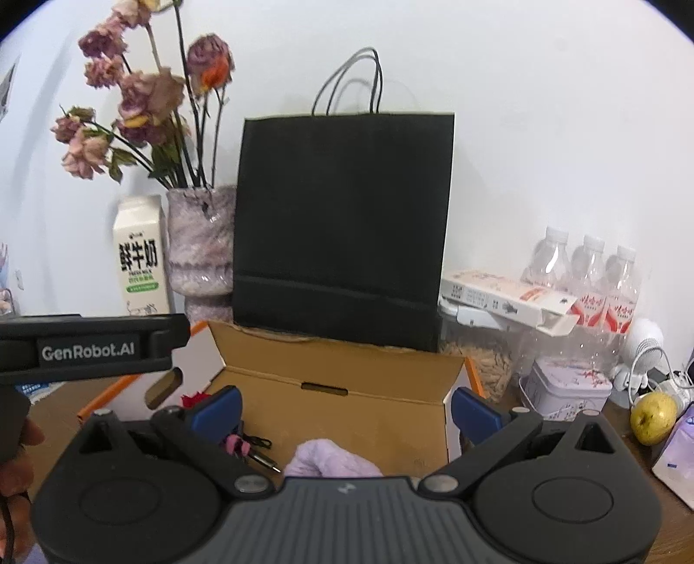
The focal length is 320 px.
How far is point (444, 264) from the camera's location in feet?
1.41

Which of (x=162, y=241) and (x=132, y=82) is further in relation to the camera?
(x=162, y=241)

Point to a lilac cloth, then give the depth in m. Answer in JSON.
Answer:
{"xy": [334, 463], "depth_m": 0.202}

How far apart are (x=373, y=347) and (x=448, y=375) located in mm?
92

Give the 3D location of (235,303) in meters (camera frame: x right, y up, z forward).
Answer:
(-0.147, 0.013, 0.404)

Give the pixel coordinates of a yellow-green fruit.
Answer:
[653, 417]

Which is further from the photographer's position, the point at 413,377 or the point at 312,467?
the point at 413,377

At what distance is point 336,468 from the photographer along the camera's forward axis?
199mm

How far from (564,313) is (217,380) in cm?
40.8

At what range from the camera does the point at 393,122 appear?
0.28 m

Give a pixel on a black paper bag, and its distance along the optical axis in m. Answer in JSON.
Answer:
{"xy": [342, 225], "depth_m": 0.336}

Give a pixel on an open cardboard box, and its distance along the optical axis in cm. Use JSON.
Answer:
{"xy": [347, 369], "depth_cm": 37.1}

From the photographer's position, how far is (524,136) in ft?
1.10

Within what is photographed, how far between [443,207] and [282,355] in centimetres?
24.7

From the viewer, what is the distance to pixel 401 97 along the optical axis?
0.36 meters

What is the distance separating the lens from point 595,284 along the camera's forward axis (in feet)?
1.16

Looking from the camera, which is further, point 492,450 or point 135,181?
point 135,181

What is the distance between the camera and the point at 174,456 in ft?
0.22

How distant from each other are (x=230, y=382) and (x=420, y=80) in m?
0.47

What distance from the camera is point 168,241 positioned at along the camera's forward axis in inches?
15.59

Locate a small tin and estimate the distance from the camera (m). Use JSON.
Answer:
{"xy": [567, 388], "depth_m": 0.297}

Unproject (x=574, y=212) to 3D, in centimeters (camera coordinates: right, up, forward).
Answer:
(31.3, 13.8, 34.9)
